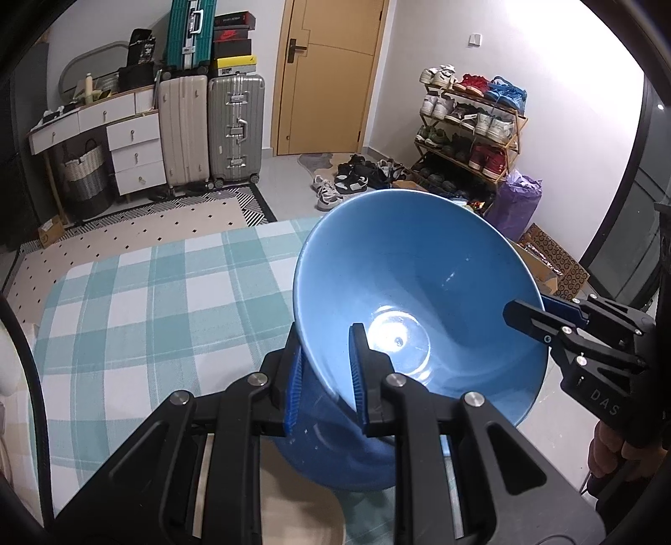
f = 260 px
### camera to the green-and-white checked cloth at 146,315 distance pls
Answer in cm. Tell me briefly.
Close to 40.5 cm.

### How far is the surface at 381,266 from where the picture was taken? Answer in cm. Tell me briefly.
That's 20.0 cm.

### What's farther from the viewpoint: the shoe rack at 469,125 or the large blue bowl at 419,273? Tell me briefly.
The shoe rack sits farther back.

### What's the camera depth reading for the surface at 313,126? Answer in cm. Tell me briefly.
Roughly 265.3 cm from the viewpoint.

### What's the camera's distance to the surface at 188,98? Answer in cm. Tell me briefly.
The depth is 135.5 cm.

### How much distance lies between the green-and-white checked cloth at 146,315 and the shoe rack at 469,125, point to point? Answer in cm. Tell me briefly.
The distance is about 200.5 cm.

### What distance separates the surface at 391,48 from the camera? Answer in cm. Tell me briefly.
Looks like 225.8 cm.

